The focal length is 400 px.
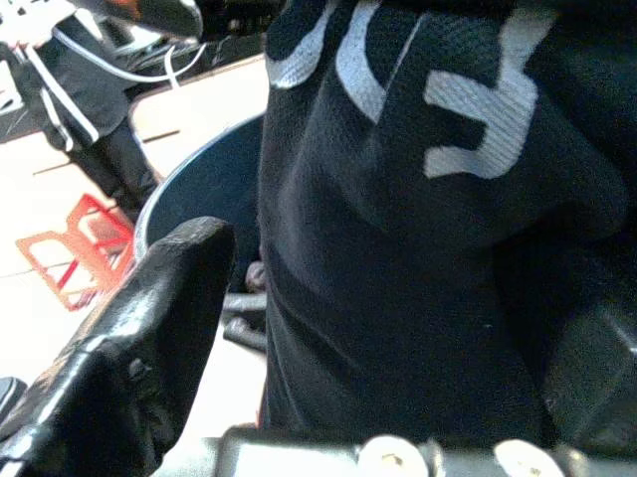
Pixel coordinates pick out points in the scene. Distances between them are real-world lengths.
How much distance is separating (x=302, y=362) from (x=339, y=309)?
3.4 cm

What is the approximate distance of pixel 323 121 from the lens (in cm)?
7.0

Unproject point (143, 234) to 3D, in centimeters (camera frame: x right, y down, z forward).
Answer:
(-13.6, 0.2, 31.4)

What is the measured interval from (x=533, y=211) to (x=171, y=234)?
0.070 m

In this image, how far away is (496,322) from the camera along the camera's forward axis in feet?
0.312

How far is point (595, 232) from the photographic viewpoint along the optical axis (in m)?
0.071

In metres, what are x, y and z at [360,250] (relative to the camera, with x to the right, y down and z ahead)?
(0.009, 0.004, 0.085)

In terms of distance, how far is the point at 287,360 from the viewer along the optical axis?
0.131 meters

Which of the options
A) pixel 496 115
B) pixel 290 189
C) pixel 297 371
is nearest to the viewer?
pixel 496 115

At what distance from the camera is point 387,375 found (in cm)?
10.8

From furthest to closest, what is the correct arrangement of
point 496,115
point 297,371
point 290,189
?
point 297,371 → point 290,189 → point 496,115

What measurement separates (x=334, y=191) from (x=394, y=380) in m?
0.060

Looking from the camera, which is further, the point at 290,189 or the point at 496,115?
the point at 290,189

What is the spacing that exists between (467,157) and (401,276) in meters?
0.032

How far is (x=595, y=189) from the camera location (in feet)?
0.217

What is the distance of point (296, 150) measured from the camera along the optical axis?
0.082 m

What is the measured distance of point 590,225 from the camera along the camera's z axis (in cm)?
7.1

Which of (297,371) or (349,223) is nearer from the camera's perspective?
(349,223)

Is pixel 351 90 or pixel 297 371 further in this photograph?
pixel 297 371

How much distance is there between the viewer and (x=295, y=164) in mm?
83

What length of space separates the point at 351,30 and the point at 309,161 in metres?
0.023

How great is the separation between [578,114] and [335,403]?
102 mm

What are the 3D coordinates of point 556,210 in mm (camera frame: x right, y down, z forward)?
(41, -4, 70)
